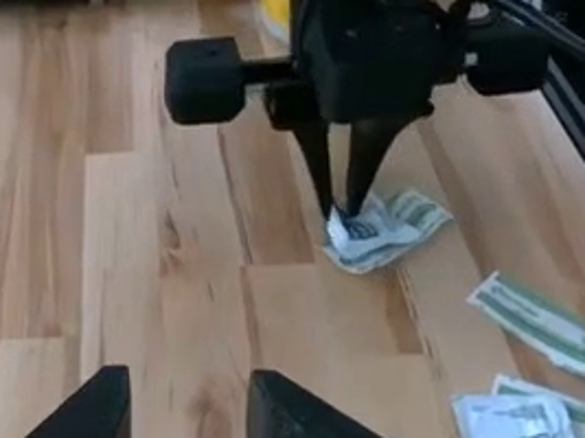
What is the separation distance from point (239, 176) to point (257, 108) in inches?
2.67

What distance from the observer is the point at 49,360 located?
0.344 meters

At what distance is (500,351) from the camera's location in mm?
386

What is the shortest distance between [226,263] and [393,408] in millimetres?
119

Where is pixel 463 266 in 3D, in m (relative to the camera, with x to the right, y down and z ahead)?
(0.092, 0.027, 0.423)

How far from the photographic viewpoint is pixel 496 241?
0.440 meters

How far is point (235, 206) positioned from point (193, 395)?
132mm

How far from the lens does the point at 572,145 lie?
1.662ft

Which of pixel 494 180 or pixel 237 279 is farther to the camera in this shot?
pixel 494 180

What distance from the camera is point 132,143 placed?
0.465 m

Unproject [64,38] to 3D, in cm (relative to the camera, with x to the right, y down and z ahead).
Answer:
(-17.6, -14.1, 54.0)

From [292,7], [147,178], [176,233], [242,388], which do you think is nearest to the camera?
[242,388]

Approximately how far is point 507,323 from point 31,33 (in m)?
0.397

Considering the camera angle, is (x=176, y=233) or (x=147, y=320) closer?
(x=147, y=320)

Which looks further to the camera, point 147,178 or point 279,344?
point 147,178

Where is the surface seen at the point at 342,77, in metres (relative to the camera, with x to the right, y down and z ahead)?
(0.020, -0.062, 0.335)

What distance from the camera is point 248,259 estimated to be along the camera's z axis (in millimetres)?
408

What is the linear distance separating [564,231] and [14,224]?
0.321 m

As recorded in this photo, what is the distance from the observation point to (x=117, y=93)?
0.499 m

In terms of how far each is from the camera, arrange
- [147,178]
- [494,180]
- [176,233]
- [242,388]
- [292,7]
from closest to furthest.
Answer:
[242,388] < [292,7] < [176,233] < [147,178] < [494,180]

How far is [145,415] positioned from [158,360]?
0.032m

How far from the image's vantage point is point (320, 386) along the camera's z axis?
357 mm

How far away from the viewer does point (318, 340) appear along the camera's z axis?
37.6 centimetres
